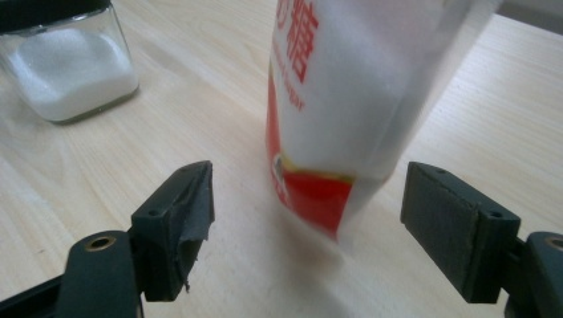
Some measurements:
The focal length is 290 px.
The Euclidean distance from the jar @ (65,73) to the pouch @ (345,100) measures 20.1 cm.
The Euclidean distance from pixel (329,300) to pixel (286,278) measures 2.4 cm.
The Euclidean distance from pixel (153,284) to pixel (44,278) measures 11.3 cm.
The Euclidean distance from pixel (41,176) to pixel (156,31) measures 19.8 cm.
The depth offset of pixel (156,31) relative to the jar @ (65,73) is 11.5 cm.
The pouch @ (345,100) sits 8.3 cm from the camera.
The camera sees pixel (44,278) at a depth of 13.9 cm.
